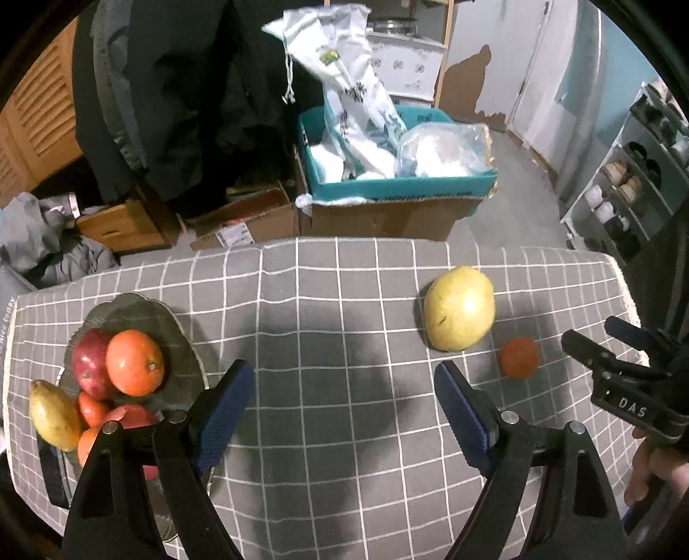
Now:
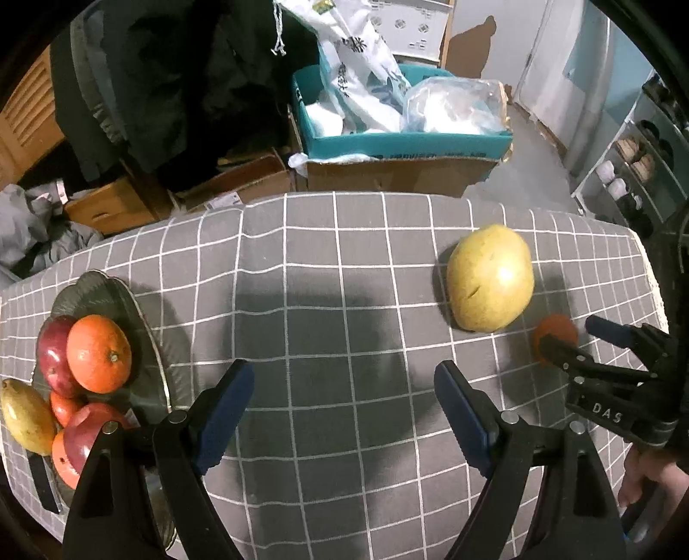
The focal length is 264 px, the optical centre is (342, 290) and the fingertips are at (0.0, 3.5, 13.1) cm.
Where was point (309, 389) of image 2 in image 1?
[316, 393]
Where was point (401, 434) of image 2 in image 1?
[386, 431]
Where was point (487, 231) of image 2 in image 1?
[457, 271]
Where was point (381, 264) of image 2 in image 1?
[372, 297]
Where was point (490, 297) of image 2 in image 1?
[455, 324]
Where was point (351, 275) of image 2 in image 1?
[349, 306]
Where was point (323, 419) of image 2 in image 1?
[326, 417]
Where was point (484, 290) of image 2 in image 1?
[450, 319]
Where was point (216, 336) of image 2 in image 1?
[242, 352]
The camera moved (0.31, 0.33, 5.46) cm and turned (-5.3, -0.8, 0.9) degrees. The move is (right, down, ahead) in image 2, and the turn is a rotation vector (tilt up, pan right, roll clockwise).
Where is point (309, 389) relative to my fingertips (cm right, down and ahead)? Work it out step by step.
Same point in image 1: (316, 393)
Lens distortion: too large to triangulate
Estimated depth ≈ 15.6 cm
Right of the camera ≈ -2.1 cm
Down from the camera ≈ 6.2 cm
From the fingertips = (right, down, depth) − fingertips = (-2.1, 6.2, 15.6) − (0.0, 3.5, 13.1) = (-2.1, 2.7, 2.5) cm
Would the fingertips close on that exact spot? no
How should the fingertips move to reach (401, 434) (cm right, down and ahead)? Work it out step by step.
Same point in image 1: (386, 431)
Lens distortion: noticeable, but triangulation still works here
With the camera's turn undone = (386, 431) rotated by (5.3, 0.8, -0.9) degrees = (390, 401)
Parallax in y = 401 − 434 = -33 px
Pixels from centre = 401 − 290 = 111 px
Depth = (focal length × move down − pixels from centre × move ahead) / parallax = (264 × 0.33 − 111 × 5.46) / (-33) = (87.12 − 606.06) / (-33) = -518.94 / (-33) = 15.7 cm
Right of the camera ≈ 3.9 cm
Down from the camera ≈ 9.7 cm
From the fingertips = (right, down, depth) − fingertips = (3.9, 9.7, 15.7) − (0.0, 3.5, 13.1) = (3.9, 6.2, 2.6) cm
Would the fingertips close on that exact spot? no
